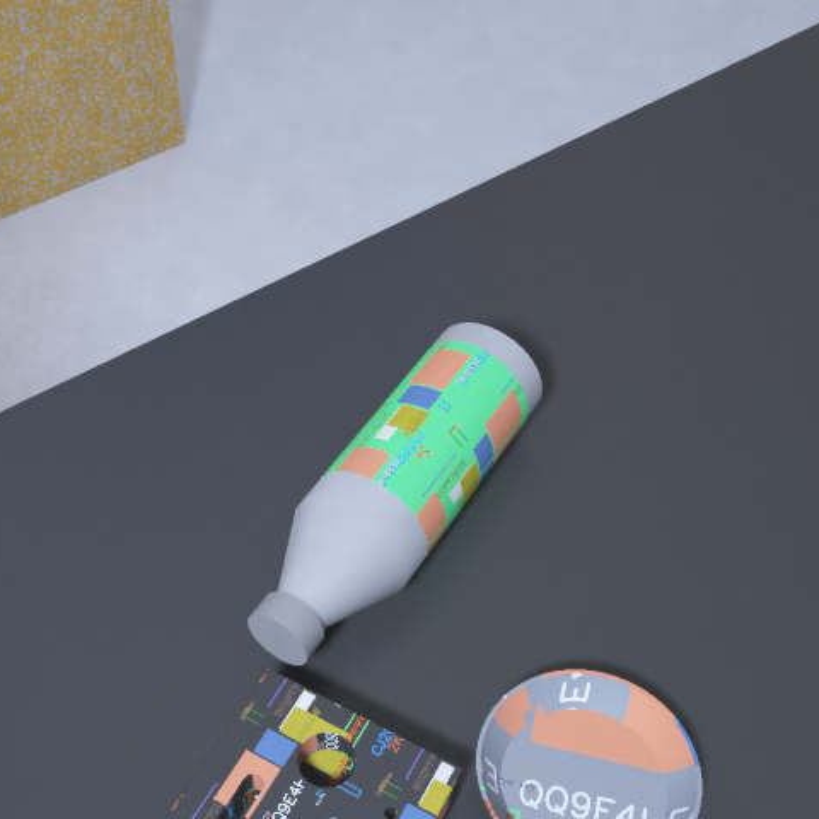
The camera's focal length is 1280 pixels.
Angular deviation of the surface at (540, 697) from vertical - 35 deg
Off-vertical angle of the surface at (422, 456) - 68 deg
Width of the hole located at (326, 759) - 2.3 cm
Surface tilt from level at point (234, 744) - 0 deg
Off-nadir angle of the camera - 41 deg
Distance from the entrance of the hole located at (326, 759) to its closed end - 1.5 cm
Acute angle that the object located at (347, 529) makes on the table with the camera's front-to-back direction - 29 deg
